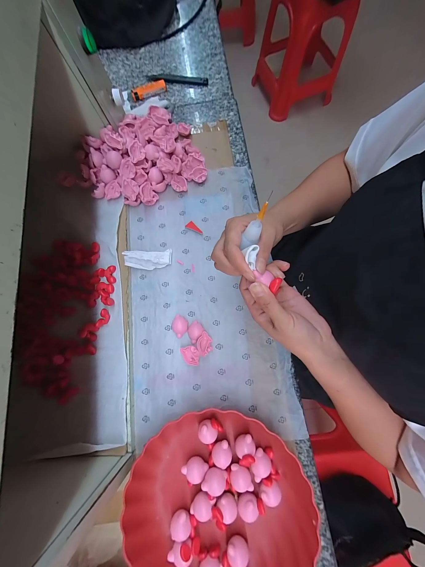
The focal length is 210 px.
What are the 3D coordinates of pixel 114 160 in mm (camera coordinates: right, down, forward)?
(-179, -225, 384)

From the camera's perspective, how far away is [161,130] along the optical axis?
410 millimetres

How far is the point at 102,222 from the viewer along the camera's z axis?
0.39 metres

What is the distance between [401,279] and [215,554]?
16.54 inches

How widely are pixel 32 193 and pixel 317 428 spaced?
4.144ft

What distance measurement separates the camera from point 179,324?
13.84 inches

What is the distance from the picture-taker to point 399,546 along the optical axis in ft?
1.40

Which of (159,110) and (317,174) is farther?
(159,110)

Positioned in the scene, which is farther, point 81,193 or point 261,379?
point 81,193

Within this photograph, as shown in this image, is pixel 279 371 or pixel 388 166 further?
pixel 279 371

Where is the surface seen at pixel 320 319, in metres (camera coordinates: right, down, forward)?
(0.122, 0.041, 0.237)

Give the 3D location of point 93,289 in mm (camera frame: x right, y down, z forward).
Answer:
(-208, 11, 366)

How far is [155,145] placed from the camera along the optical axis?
0.40 meters

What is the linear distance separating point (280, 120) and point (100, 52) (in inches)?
52.32

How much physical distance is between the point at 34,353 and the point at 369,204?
50.3cm

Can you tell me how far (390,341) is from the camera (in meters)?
0.18

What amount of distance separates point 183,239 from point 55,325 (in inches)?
10.42

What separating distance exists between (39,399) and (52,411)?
0.091 feet

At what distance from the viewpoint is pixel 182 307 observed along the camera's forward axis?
0.36 meters

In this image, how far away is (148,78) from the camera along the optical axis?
19.85 inches

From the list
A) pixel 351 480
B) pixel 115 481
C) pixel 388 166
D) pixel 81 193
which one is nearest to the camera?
pixel 388 166

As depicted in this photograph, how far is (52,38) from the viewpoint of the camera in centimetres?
26.4

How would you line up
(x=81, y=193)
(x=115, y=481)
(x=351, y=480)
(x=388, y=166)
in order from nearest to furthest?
(x=388, y=166)
(x=115, y=481)
(x=81, y=193)
(x=351, y=480)
